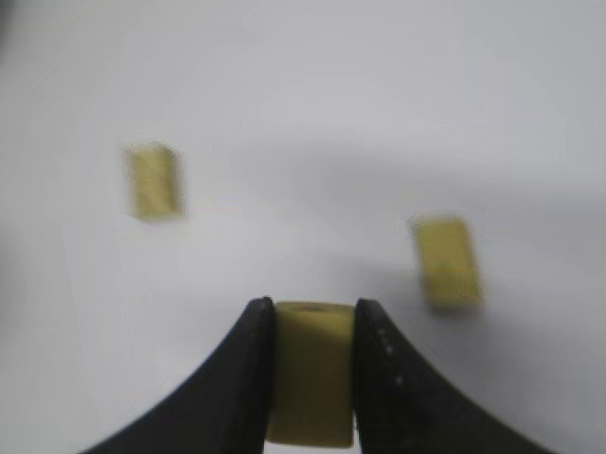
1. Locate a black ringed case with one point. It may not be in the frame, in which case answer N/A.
N/A
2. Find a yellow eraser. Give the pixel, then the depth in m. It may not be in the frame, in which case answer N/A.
<309, 377>, 0.110m
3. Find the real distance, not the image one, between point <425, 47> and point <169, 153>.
Approximately 0.155m.
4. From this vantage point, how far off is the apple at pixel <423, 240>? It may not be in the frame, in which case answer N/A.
N/A
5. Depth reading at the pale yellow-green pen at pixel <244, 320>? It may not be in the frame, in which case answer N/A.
N/A
